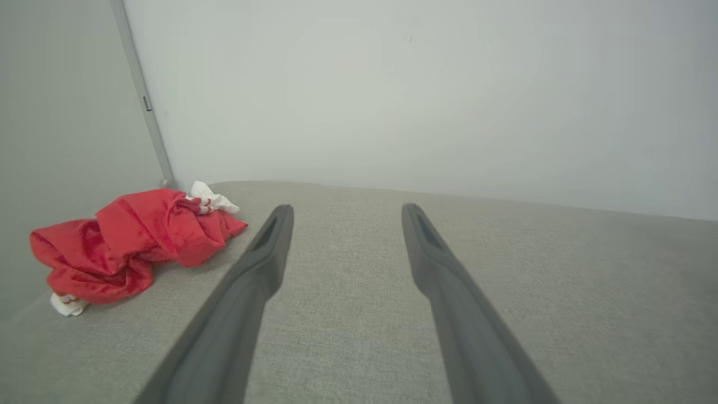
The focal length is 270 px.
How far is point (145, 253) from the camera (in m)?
0.28
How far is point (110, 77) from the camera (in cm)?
58.9
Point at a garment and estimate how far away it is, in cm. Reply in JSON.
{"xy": [129, 240], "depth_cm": 26.2}
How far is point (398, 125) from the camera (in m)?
0.63
